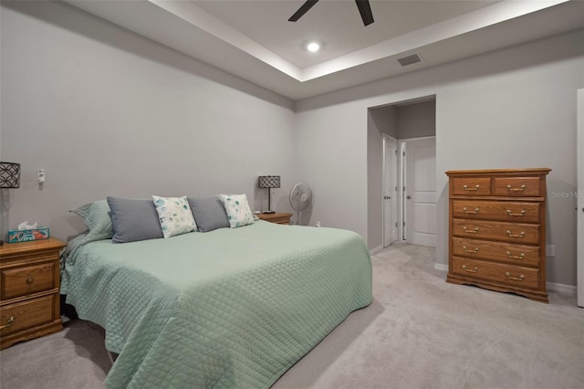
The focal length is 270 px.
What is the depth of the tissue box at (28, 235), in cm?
209.0
